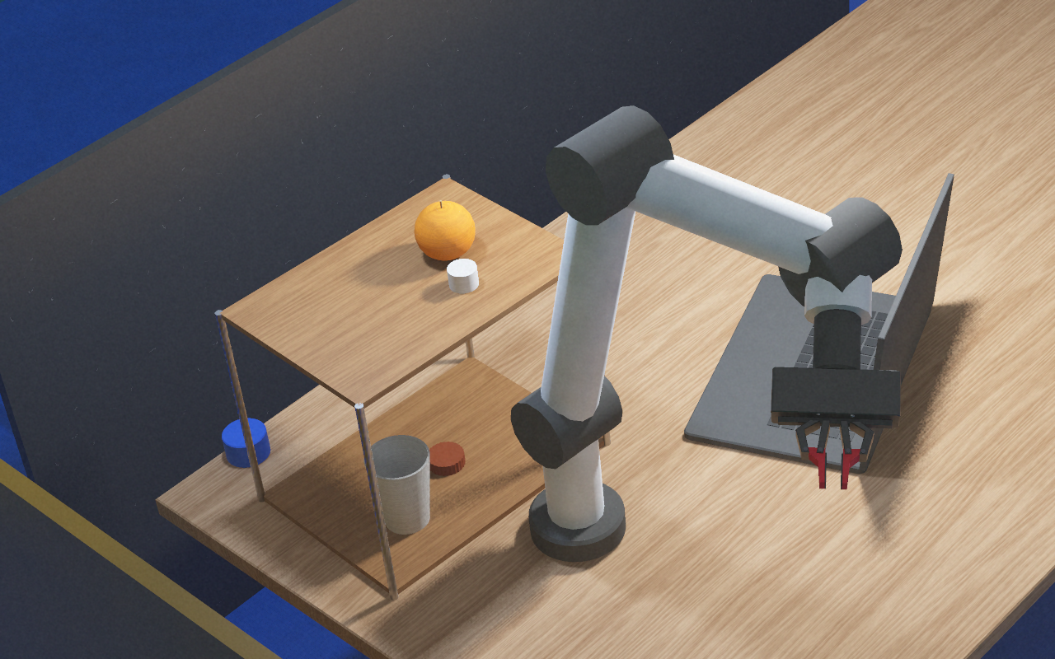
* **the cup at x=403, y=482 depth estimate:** 2.49 m
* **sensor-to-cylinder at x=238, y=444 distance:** 2.68 m
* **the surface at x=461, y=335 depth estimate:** 2.38 m
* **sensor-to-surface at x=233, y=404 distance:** 3.16 m
